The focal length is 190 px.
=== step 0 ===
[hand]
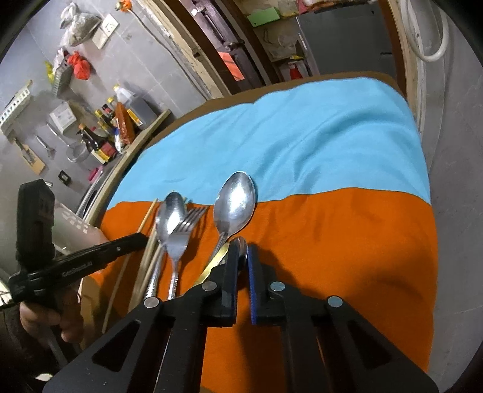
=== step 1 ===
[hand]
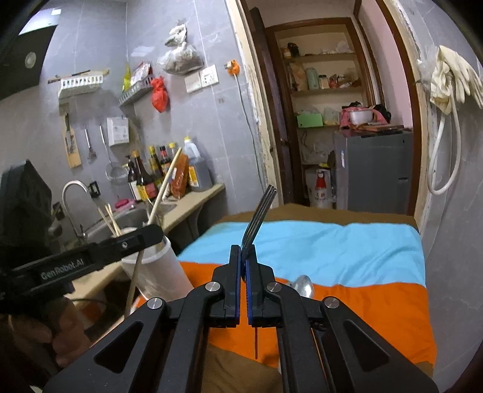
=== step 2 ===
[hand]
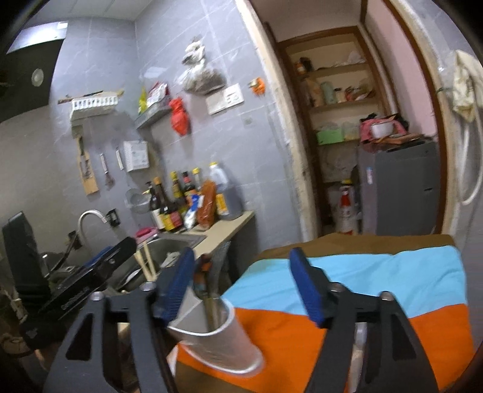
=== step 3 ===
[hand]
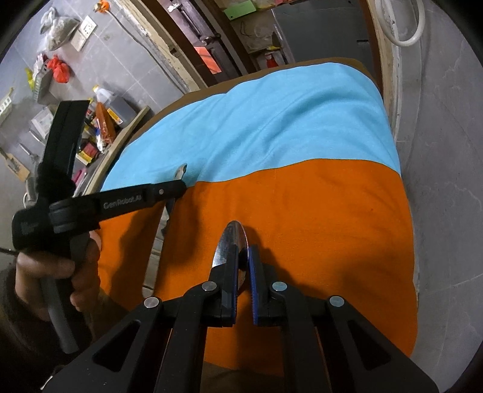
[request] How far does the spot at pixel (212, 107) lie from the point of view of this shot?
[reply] 0.231 metres.
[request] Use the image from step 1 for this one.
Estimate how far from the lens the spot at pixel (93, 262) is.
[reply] 0.083 metres.
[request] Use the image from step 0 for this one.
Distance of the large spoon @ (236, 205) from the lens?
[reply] 0.161 metres.
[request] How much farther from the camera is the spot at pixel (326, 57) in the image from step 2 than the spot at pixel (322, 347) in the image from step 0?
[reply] 1.294 metres.
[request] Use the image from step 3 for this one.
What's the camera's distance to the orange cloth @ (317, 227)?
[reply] 0.114 metres.
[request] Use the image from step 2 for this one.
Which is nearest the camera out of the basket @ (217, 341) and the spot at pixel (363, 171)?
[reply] The basket @ (217, 341).
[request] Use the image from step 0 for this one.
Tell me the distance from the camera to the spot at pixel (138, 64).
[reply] 0.500 metres.
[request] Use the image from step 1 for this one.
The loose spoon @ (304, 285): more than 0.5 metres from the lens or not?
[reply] No.
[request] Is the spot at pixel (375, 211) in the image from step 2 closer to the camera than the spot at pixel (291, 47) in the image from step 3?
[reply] No.
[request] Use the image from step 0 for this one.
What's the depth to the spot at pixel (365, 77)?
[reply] 0.154 metres.
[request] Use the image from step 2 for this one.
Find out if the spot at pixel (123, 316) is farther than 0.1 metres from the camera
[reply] No.
